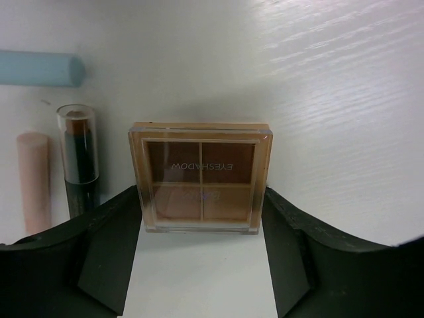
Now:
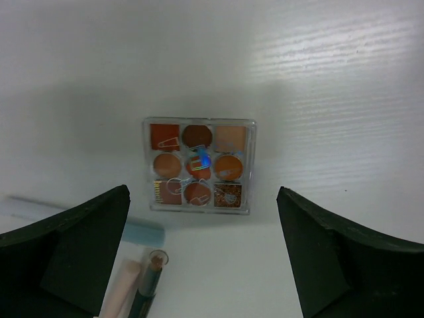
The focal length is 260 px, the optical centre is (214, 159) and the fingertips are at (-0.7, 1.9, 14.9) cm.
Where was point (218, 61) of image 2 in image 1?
out of view
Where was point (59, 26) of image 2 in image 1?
out of view
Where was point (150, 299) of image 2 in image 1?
[93, 187]
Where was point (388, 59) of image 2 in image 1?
out of view
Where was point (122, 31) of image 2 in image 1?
out of view
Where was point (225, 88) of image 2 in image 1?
out of view
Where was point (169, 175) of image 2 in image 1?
out of view
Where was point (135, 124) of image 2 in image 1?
out of view
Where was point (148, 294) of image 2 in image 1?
[82, 180]
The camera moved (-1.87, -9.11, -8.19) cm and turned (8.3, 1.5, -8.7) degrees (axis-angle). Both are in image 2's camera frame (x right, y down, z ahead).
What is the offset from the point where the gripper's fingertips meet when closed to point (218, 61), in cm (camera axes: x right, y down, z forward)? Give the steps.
In image 1: out of view, so can't triangulate
Depth by eye ≈ 15.0 cm
Right of the camera = (x − centre x) × depth / focal length = (218 − 214) × 15.0 / 260 = 0.2 cm
Down from the camera = (y − centre y) × depth / focal length = (61 − 159) × 15.0 / 260 = -5.7 cm
From the fingertips = (right, down, depth) − fingertips = (0.2, -5.7, 15.0) − (-0.7, 1.9, 14.9) = (0.9, -7.6, 0.1) cm
Between the fingers? no
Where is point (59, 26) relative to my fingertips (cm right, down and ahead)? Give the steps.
In image 1: out of view, so can't triangulate
Depth by eye ≈ 14.7 cm
Right of the camera ≈ -8.9 cm
Down from the camera ≈ -7.6 cm
From the fingertips = (right, down, depth) − fingertips = (-8.9, -7.6, 14.7) − (-0.7, 1.9, 14.9) = (-8.2, -9.5, -0.2) cm
Between the fingers? no
